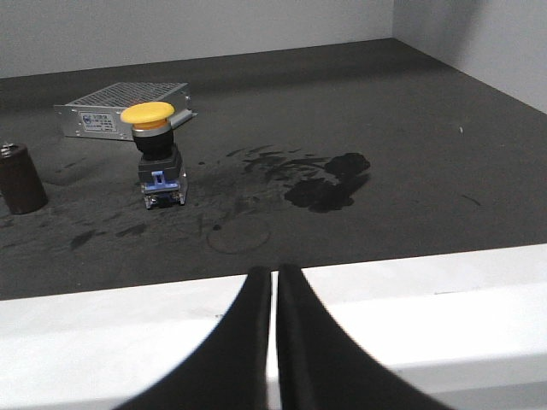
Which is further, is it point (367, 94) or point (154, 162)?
point (367, 94)

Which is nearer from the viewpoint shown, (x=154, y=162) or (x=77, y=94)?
(x=154, y=162)

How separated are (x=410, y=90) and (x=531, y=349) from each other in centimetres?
43.4

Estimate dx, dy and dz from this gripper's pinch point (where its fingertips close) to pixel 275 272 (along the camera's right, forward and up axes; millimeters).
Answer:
(1, 54, -4)

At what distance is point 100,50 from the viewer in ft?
2.87

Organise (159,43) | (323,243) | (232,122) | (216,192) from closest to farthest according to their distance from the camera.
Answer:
(323,243) → (216,192) → (232,122) → (159,43)

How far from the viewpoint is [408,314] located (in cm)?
17.9

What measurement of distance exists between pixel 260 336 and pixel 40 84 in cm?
85.7

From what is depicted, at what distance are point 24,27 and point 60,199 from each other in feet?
2.17

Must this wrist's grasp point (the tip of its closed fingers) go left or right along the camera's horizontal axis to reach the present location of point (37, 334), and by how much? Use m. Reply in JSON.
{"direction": "left", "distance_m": 0.110}

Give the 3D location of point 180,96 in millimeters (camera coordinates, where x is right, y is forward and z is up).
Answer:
(-113, 521, 117)

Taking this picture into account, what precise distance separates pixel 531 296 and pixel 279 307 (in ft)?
0.45

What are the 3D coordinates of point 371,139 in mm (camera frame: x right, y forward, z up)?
(97, 419, 51)

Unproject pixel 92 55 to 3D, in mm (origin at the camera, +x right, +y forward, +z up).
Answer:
(-369, 879, 279)

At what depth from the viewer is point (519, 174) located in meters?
0.33

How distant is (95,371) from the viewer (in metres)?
0.18

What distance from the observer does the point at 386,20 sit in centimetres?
87.1

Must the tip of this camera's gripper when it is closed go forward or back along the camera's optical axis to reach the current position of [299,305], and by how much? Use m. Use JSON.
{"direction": "back", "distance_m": 0.027}

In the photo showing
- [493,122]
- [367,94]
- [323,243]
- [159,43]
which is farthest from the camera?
[159,43]

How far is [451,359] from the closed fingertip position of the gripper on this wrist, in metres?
0.08

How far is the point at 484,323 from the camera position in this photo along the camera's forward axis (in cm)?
17.2

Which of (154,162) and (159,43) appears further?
(159,43)

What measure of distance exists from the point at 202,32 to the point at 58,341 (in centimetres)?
77.7

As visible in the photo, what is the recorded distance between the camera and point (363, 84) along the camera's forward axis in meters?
0.60

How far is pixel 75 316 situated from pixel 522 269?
0.698ft

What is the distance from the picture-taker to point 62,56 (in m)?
0.88

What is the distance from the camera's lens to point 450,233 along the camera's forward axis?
272mm
